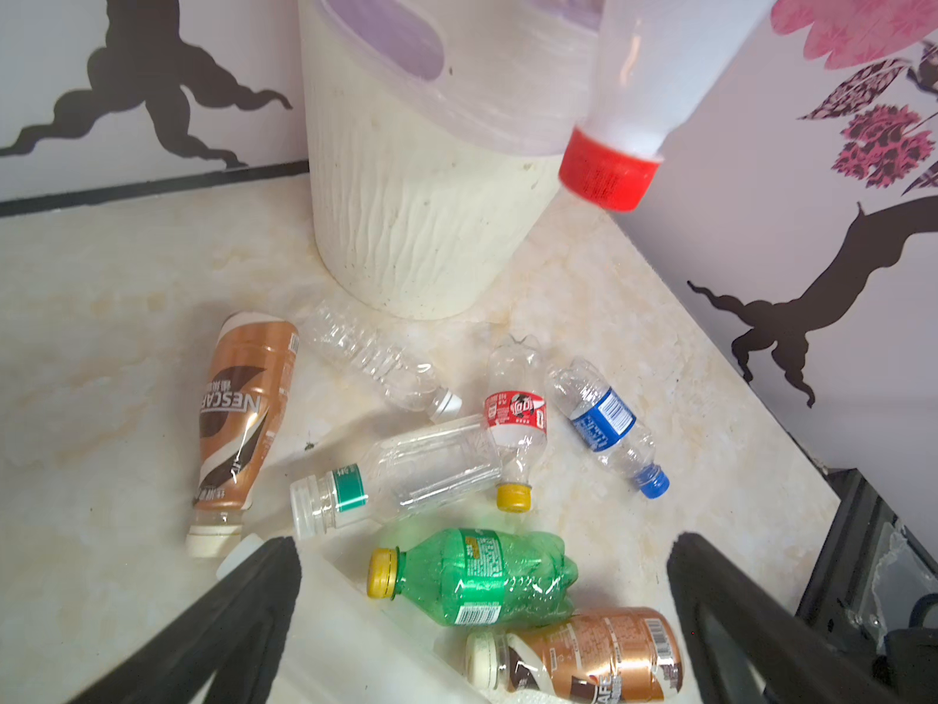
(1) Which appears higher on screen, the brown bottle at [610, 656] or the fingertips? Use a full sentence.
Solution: The fingertips are higher in the 2D image.
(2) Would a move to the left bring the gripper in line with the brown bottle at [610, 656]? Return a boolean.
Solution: False
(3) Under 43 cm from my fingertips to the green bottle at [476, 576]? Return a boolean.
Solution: True
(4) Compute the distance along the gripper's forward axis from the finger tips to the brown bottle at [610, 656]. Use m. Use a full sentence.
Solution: The forward distance from the fingertips along the gripper's axis to the brown bottle at [610, 656] is 0.100 m.
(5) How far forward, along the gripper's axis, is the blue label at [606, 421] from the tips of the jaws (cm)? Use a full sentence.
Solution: Ignoring sideways offset, the blue label at [606, 421] is ahead of the fingertips along the tool axis by 26.2 cm.
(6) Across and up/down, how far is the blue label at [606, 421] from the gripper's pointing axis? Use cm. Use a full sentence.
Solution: The in-plane displacement from the gripper axis to the blue label at [606, 421] amounts to 13.2 cm right and 16.8 cm down.
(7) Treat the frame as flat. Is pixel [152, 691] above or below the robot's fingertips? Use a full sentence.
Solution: Pixel [152, 691] appears below the robot's fingertips in the frame.
